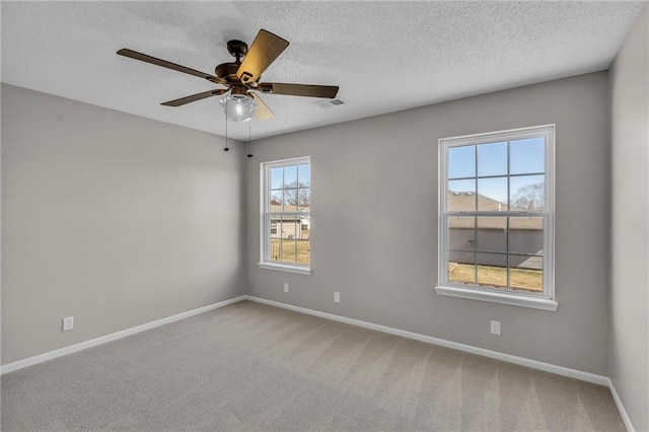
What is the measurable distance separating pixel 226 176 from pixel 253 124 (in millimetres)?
1050

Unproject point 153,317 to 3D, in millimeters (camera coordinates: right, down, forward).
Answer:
(-2072, 1236, 3801)

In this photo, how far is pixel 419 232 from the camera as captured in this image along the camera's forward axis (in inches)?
133

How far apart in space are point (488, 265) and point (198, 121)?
3655mm

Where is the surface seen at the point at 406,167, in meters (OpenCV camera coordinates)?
(0.90, -0.53, 3.46)

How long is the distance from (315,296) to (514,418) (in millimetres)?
2531

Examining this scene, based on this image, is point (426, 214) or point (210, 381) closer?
point (210, 381)

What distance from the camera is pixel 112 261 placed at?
11.3 ft

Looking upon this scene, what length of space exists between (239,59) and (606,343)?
11.6ft

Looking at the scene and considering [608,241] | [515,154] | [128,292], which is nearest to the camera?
[608,241]

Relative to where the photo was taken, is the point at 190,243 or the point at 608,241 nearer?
the point at 608,241

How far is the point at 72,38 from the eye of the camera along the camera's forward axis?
79.9 inches

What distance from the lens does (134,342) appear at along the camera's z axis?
11.0 feet

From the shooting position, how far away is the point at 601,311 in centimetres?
252

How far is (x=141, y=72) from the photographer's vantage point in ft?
8.30

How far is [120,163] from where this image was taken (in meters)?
3.49

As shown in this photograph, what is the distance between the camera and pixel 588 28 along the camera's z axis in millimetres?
1939

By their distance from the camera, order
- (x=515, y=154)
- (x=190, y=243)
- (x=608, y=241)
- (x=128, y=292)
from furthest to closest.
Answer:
(x=190, y=243), (x=128, y=292), (x=515, y=154), (x=608, y=241)

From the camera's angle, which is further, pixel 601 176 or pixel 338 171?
pixel 338 171

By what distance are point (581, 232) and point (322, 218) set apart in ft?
8.68

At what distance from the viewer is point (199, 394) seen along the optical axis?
240 cm

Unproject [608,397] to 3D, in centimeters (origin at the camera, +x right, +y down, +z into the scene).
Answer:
(211, 135, 233)

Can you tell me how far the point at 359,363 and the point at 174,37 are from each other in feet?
9.65
